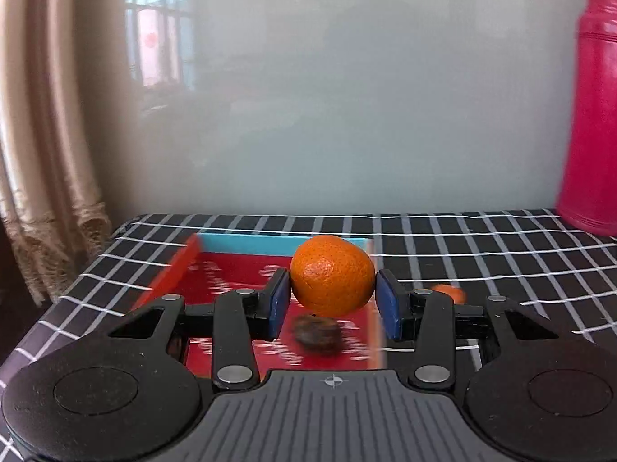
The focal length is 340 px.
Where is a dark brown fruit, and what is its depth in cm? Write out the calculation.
Position in the image: (317, 332)
Edges: (290, 332), (344, 339)
Size in pixels = √((344 - 290)² + (339 - 332)²) = 54 px
Physical size ≈ 4.0 cm
Distance from the camera = focal length · physical size / size in pixels = 340 · 4.0 / 54 = 25.2 cm
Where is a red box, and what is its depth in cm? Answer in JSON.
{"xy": [226, 277], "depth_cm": 32.0}
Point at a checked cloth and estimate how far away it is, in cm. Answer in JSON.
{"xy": [514, 254], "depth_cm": 35.5}
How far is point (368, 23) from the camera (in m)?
0.41
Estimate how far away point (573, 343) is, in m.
0.06
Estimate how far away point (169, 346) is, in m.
0.07
